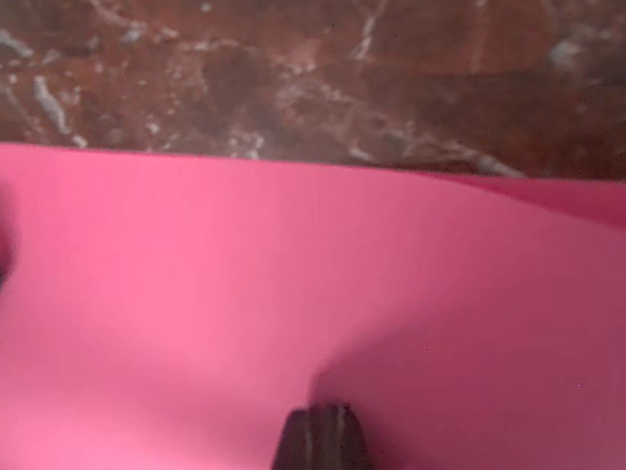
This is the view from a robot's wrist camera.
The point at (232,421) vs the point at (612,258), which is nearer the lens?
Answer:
I'd say the point at (612,258).
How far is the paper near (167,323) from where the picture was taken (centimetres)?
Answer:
The camera is 10.4 cm from the paper near (167,323).
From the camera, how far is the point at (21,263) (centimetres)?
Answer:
11.1 cm.
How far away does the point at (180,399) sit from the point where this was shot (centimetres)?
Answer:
I'd estimate 10.8 cm.
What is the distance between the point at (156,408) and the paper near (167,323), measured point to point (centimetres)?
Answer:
The distance is about 1.8 cm.
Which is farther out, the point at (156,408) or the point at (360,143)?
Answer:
The point at (156,408), it's more distant.
